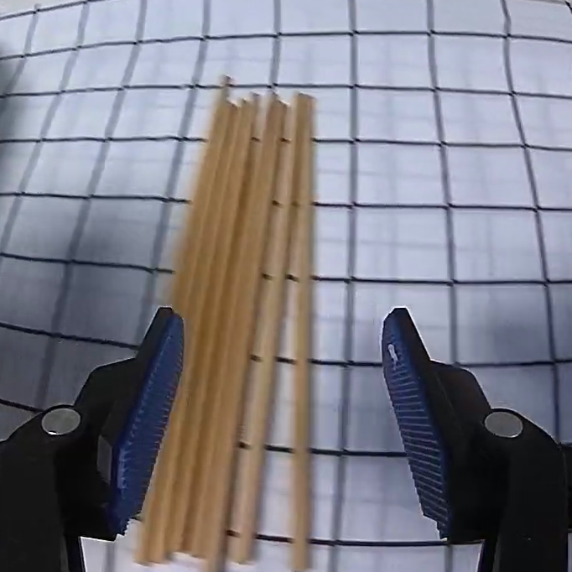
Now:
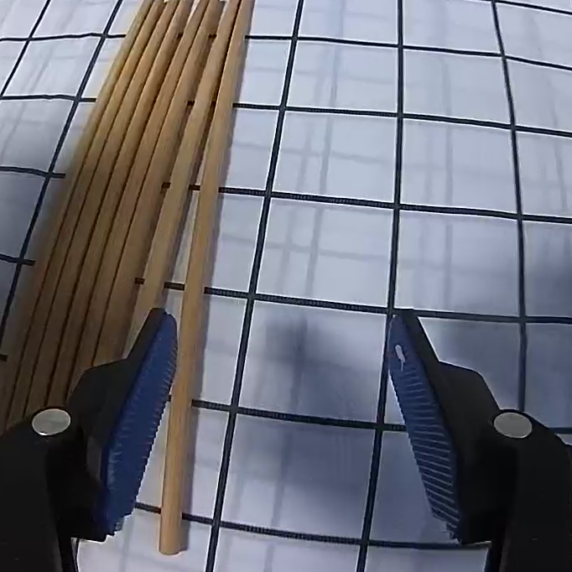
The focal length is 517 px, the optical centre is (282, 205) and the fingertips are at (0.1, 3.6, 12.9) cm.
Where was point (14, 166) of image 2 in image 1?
[117, 262]
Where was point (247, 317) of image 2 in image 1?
[346, 381]
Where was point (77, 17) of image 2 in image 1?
[151, 119]
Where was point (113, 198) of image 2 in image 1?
[220, 290]
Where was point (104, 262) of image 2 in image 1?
[220, 345]
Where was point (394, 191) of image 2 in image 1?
[450, 271]
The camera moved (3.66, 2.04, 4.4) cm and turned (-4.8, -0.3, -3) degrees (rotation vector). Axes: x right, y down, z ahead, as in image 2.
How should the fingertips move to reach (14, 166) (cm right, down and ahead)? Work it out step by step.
In image 1: (117, 262)
Lens distortion: too large to triangulate
Estimated depth: about 20.5 cm
Right of the camera: about -11.8 cm
Down from the camera: about -1.7 cm
From the fingertips = (right, down, depth) - fingertips = (-11.8, -1.7, 20.5) - (0.1, 3.6, 12.9) = (-11.9, -5.3, 7.6) cm
Would the fingertips close on that exact spot? no
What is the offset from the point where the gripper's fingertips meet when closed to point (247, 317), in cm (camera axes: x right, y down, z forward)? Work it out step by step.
In image 1: (346, 381)
Lens distortion: small
Corrected for the turn = (346, 381) rotated by (4.8, 0.3, 3) degrees = (339, 337)
Parallax in x = 339 - 247 = 92 px
Pixels from centre = 339 - 282 = 57 px
Depth = (focal length * move right - pixels from centre * move ahead) / parallax = (517 * 3.66 - 57 * 4.4) / 92 = (1892.22 - 250.8) / 92 = 1641.42 / 92 = 17.8 cm
Right of the camera = (x - centre x) * depth / focal length = (247 - 282) * 17.8 / 517 = -1.2 cm
Down from the camera = (y - centre y) * depth / focal length = (317 - 205) * 17.8 / 517 = 3.9 cm
From the fingertips = (right, down, depth) - fingertips = (-1.2, 3.9, 17.8) - (0.1, 3.6, 12.9) = (-1.3, 0.3, 4.9) cm
Would the fingertips close on that exact spot? no
